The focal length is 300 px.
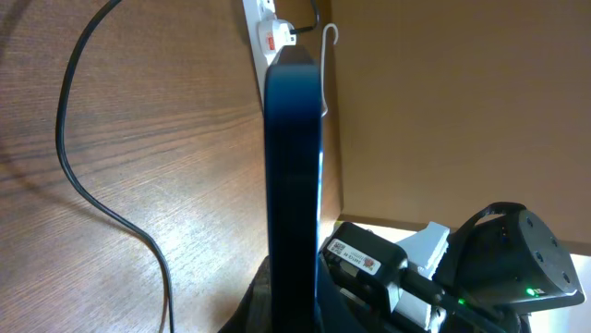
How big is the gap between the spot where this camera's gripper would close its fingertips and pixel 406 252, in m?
0.098

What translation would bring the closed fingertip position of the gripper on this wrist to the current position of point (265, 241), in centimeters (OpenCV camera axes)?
(-5.2, 9.5, 42.5)

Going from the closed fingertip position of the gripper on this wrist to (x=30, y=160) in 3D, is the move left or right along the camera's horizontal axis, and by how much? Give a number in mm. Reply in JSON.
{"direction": "left", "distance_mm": 187}

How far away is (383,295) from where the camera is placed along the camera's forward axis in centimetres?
16.0

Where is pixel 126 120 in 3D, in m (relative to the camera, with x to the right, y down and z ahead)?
(-0.157, -0.043, 0.275)

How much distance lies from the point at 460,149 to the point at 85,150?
0.841 metres

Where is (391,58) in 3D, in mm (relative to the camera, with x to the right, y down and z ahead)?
(259, -296, 817)

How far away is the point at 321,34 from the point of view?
2.493 ft

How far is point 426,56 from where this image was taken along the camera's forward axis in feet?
2.562

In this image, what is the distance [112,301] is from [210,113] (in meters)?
0.228

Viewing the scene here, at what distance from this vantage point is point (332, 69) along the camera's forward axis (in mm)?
857

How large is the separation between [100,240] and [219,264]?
0.175 m

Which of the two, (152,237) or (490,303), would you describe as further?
(152,237)

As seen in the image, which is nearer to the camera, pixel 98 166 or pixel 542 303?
pixel 542 303

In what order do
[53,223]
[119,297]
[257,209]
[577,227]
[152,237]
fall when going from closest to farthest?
1. [53,223]
2. [119,297]
3. [152,237]
4. [257,209]
5. [577,227]

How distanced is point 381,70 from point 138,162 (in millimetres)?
720

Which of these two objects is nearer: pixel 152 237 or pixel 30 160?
pixel 30 160

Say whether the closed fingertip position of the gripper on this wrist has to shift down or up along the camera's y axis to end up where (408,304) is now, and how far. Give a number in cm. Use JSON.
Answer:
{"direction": "down", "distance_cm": 4.9}

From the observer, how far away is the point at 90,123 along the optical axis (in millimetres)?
246

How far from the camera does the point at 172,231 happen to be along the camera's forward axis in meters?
0.329

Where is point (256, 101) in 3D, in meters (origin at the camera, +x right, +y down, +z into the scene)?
(-0.064, -0.105, 0.480)

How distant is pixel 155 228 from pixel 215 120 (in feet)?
0.507

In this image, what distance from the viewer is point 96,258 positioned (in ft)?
0.832

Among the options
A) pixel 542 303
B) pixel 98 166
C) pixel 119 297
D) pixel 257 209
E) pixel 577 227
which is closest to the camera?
pixel 542 303

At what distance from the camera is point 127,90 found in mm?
277

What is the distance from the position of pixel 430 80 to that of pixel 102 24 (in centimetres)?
75.9

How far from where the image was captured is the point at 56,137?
224 millimetres
